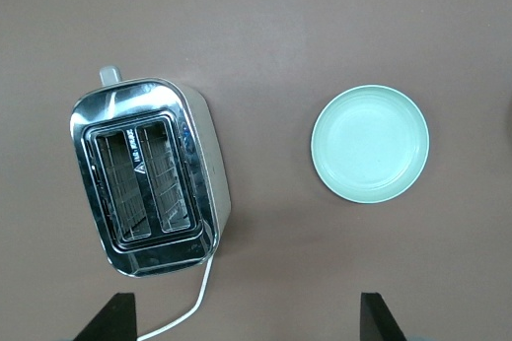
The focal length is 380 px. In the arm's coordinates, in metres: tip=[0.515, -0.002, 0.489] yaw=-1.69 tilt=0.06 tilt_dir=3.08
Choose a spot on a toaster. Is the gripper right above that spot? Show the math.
Toaster: at (144, 133)
Where the gripper would land: (266, 151)
Error right in the image ≈ -0.152 m
Error up in the image ≈ 0.048 m
Image right, in the arm's axes = (cos(yaw), sin(yaw)) = (cos(-1.69), sin(-1.69)) = (-0.119, -0.993)
Image up, in the arm's axes = (-sin(yaw), cos(yaw)) = (0.993, -0.119)
Move = error right × image right + error up × image up = -0.152 × (-0.119, -0.993) + 0.048 × (0.993, -0.119) = (0.066, 0.145) m
Target = tip + move = (0.515, -0.002) + (0.066, 0.145) = (0.581, 0.143) m
Length of the move = √(0.066² + 0.145²) = 0.159 m
Lined up (within 0.02 m)? 0.159 ≥ 0.02, so no
